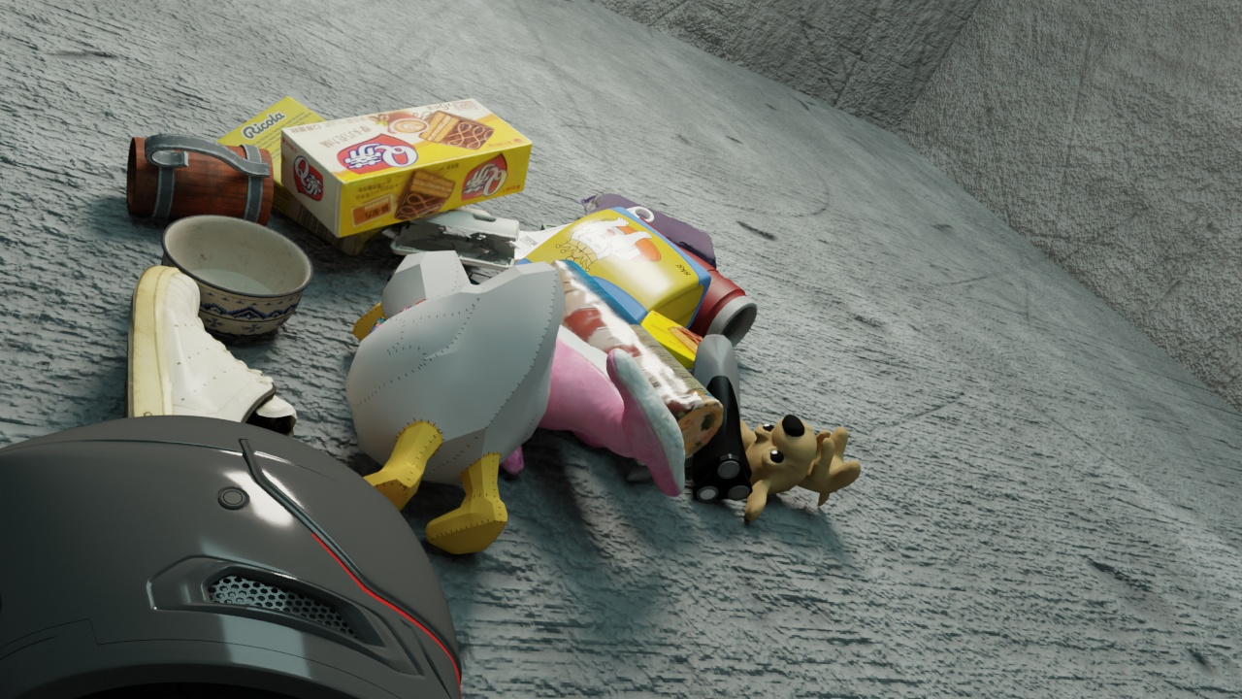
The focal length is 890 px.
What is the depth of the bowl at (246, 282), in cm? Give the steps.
Edges: (161, 261), (312, 262)
Real span: about 12.3 cm
Span in pixels = sqrt((312 - 161)^2 + (262 - 261)^2) = 151 px
Depth = focal length * real span / span in pixels = 890 * 12.3 / 151 = 72.5 cm
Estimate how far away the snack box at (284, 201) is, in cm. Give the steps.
Edges: (255, 116), (363, 249)
Real span: about 18.0 cm
Span in pixels = sqrt((363 - 255)^2 + (249 - 116)^2) = 171 px
Depth = focal length * real span / span in pixels = 890 * 18.0 / 171 = 93.7 cm
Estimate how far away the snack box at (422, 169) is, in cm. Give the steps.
Edges: (284, 186), (531, 143)
Real span: about 25.4 cm
Span in pixels = sqrt((531 - 284)^2 + (186 - 143)^2) = 251 px
Depth = focal length * real span / span in pixels = 890 * 25.4 / 251 = 90.1 cm
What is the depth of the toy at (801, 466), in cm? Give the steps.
Edges: (750, 467), (861, 468)
Real span: about 10.9 cm
Span in pixels = sqrt((861 - 750)^2 + (468 - 467)^2) = 111 px
Depth = focal length * real span / span in pixels = 890 * 10.9 / 111 = 87.4 cm
